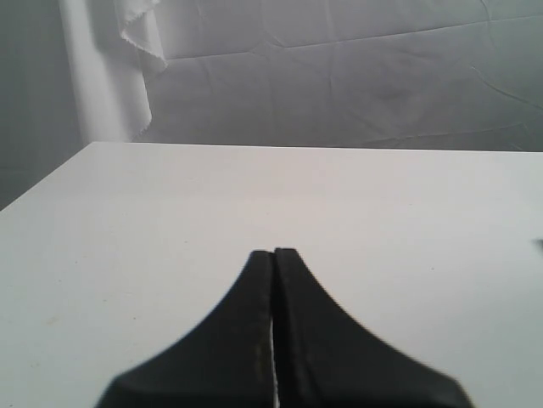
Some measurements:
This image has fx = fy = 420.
Q: Estimate the true distance between the surface at (x=172, y=211) and the surface at (x=331, y=18). In centimetres, please. Round it. Digits only.
A: 56
Q: From the camera's point of view, is the surface at (x=331, y=18) more than 50 centimetres away?
A: Yes.
Q: Between the surface at (x=41, y=316) and the surface at (x=457, y=81), which is further from where the shot was taken?
A: surface at (x=457, y=81)
